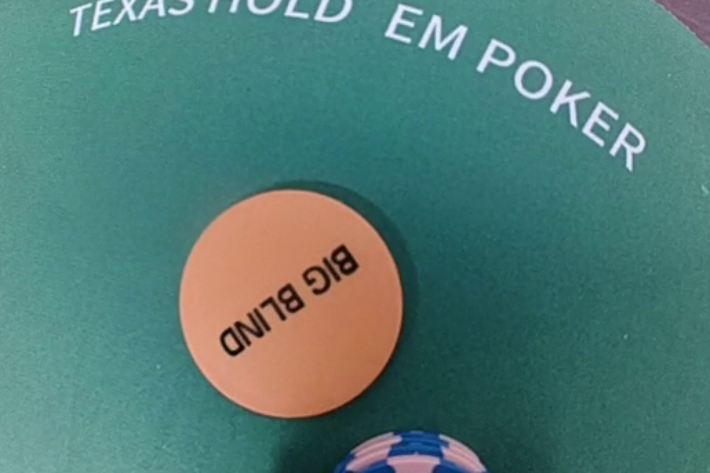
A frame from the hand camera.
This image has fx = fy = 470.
In reality, the orange BIG BLIND button is 49 mm wide.
In camera coordinates, the orange BIG BLIND button has a depth of 97 mm.
